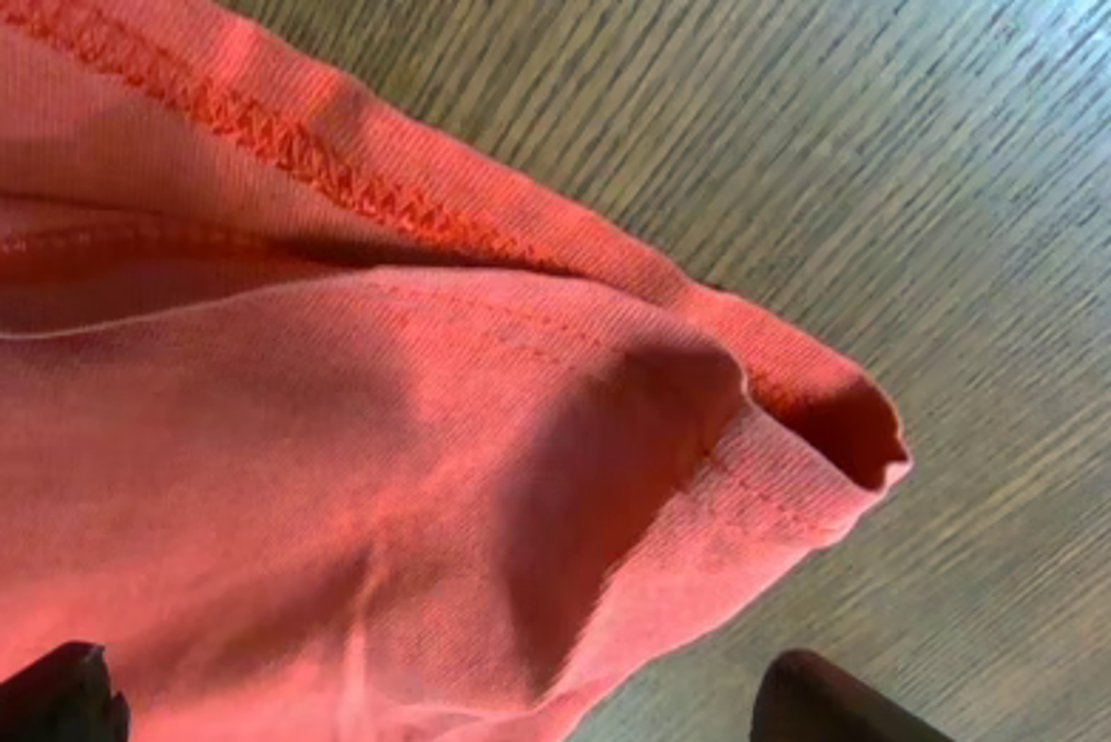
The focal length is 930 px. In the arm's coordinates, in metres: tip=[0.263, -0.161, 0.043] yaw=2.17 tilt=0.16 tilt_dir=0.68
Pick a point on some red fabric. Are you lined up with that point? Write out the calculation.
Red fabric: at (66, 339)
Where the gripper would land: (431, 397)
Gap right in the picture ≈ -0.051 m
Gap up in the picture ≈ 0.012 m
Picture right, in the arm's axes = (cos(yaw), sin(yaw)) = (cos(2.17), sin(2.17)) = (-0.564, 0.826)
Picture up, in the arm's axes = (-sin(yaw), cos(yaw)) = (-0.826, -0.564)
Move = gap right * picture right + gap up * picture up = -0.051 * (-0.564, 0.826) + 0.012 * (-0.826, -0.564) = (0.019, -0.049) m
Target = tip + move = (0.263, -0.161) + (0.019, -0.049) = (0.282, -0.210) m
Length of the move = sqrt(0.019^2 + (-0.049)^2) = 0.053 m
Lined up (within 0.02 m)? 0.053 >= 0.02, so no
